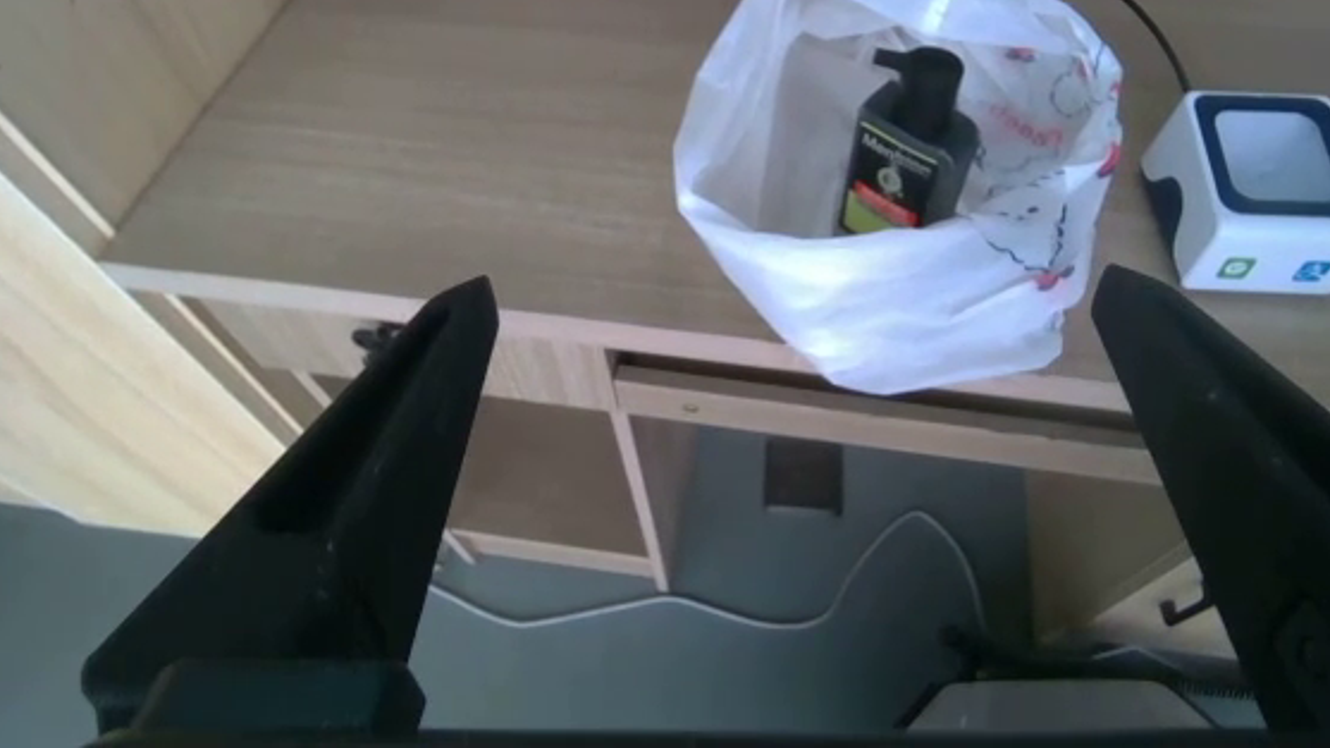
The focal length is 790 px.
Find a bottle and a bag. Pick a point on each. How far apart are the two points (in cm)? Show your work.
Bottle: pixel (918, 146), depth ≈ 42.0 cm
Bag: pixel (913, 307), depth ≈ 40.0 cm
Difference across the image ≈ 8.7 cm
Depth difference = 42.0 - 40.0 = 2.0 cm
Distance = sqrt(difference across the image^2 + depth difference^2) = sqrt(8.7^2 + 2.0^2) = 8.9 cm
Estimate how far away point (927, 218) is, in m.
0.454
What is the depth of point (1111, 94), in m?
0.500
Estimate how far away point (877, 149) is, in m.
0.441
